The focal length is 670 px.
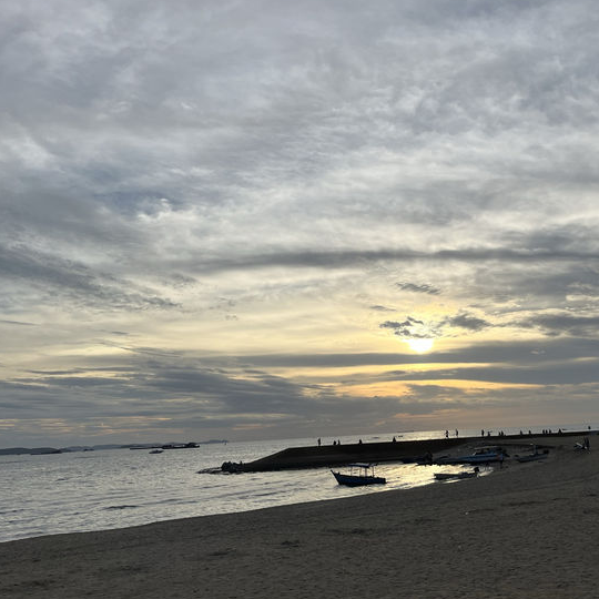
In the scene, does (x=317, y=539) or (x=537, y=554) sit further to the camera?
(x=317, y=539)

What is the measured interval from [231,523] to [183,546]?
8.77 metres

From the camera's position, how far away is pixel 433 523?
1011 inches

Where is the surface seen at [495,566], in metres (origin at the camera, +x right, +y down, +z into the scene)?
(4.87, 6.64, 16.55)

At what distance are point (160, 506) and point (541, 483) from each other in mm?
33551

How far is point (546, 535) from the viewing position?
20.5 m

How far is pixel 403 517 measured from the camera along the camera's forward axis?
2841 centimetres

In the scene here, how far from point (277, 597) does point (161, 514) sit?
39.8 m

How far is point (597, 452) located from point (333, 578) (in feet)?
213

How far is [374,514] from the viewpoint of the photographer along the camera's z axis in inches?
1243

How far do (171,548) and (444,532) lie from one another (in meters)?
10.2

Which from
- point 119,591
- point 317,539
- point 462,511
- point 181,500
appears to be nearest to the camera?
point 119,591

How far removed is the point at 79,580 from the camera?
19.4m

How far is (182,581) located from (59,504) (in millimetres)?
56985

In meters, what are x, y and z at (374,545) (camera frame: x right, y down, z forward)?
(2.43, 7.96, 21.64)

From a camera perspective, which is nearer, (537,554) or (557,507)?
(537,554)

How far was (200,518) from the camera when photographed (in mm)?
38147

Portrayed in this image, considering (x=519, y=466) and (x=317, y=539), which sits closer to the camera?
(x=317, y=539)

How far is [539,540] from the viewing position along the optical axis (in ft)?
64.5

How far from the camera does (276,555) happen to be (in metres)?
21.2

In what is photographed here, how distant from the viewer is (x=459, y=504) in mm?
32169

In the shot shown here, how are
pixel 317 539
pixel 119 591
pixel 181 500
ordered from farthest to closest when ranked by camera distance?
1. pixel 181 500
2. pixel 317 539
3. pixel 119 591

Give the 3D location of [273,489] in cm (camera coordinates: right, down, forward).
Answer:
(-279, 2052, 7229)
